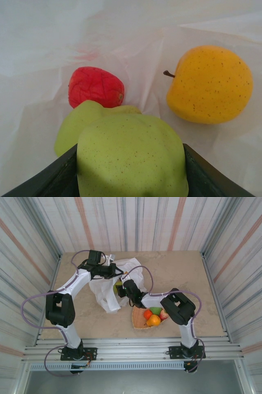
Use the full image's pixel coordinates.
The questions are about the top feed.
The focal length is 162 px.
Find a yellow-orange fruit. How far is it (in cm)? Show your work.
Pixel: (209, 84)
Opposite edges: (200, 123), (222, 47)
Size in pixels = sqrt((222 - 200)**2 + (123 - 47)**2) = 79 px
Physical size ~ 7.1 cm
Distance from the camera = focal length * physical size / size in pixels = 162 * 7.1 / 79 = 14.6 cm
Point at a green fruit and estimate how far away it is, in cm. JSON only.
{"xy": [131, 158], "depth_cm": 7.4}
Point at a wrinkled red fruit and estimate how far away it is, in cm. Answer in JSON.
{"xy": [96, 87], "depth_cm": 15.9}
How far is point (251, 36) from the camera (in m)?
0.262
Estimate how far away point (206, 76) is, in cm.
13.4
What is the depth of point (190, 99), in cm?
13.9
